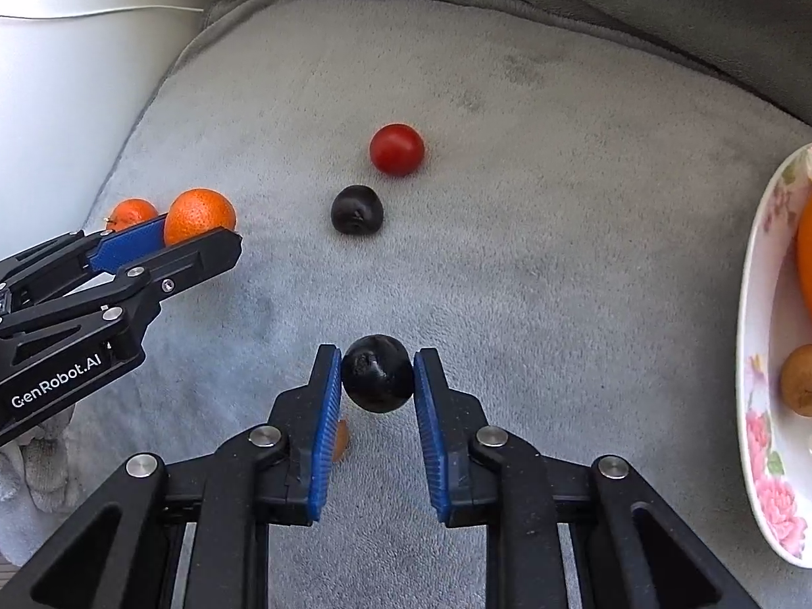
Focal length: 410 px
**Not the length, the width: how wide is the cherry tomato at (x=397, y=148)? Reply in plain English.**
The cherry tomato at (x=397, y=148) is approximately 2.4 cm in width.

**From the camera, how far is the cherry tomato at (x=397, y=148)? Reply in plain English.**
Measured from the camera, the cherry tomato at (x=397, y=148) is 17.7 cm away.

